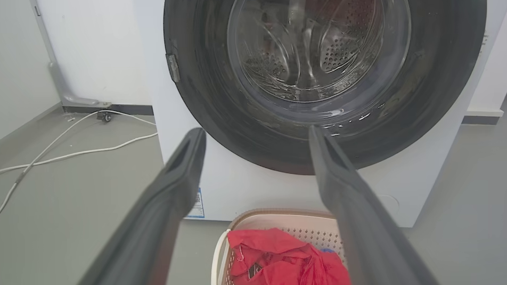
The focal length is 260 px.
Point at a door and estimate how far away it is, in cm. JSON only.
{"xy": [452, 39], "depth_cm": 38.9}
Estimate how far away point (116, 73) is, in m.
1.108
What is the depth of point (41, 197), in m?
0.766
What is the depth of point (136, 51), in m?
1.046
